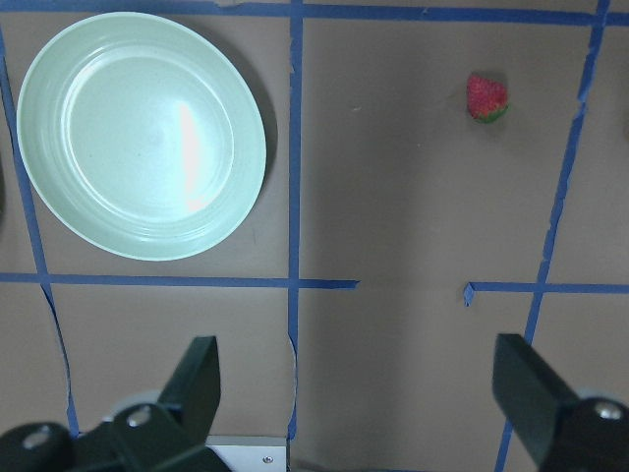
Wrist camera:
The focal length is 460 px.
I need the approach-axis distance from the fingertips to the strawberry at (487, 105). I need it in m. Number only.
0.226
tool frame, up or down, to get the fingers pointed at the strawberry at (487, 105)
up
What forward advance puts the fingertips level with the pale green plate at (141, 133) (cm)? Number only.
24.3
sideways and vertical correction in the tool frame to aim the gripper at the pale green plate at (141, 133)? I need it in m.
left 0.169; up 0.075
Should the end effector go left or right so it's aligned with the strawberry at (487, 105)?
right
